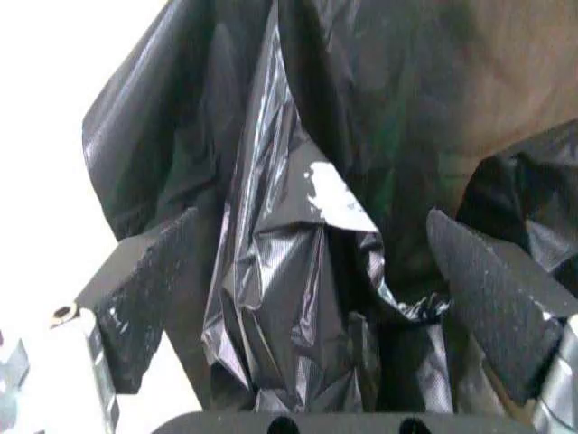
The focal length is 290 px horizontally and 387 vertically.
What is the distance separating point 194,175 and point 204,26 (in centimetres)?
7.4

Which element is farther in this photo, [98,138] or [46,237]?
[46,237]

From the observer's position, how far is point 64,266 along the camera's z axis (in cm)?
24.0

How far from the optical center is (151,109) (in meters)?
0.181

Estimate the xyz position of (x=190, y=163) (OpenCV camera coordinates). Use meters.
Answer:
(-0.070, -0.029, 0.206)

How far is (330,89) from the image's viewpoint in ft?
0.684

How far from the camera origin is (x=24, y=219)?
0.220 meters

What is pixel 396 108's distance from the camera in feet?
0.726

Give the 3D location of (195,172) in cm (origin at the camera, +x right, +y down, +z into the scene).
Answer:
(-6.7, -2.5, 20.9)

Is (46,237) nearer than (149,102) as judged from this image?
No

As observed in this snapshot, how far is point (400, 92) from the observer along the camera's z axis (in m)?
0.218

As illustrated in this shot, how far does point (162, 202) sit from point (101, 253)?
0.079 m

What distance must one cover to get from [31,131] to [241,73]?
5.91 inches

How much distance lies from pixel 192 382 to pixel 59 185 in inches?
6.85

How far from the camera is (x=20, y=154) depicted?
20.4 cm

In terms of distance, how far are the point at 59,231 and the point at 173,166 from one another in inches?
4.37

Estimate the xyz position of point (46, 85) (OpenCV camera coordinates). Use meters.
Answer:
(-0.161, -0.067, 0.193)

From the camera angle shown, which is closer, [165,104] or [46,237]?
[165,104]

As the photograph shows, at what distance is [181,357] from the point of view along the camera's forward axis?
10.74 inches

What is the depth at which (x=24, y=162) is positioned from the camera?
0.676 ft

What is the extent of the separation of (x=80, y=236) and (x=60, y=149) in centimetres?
5.5
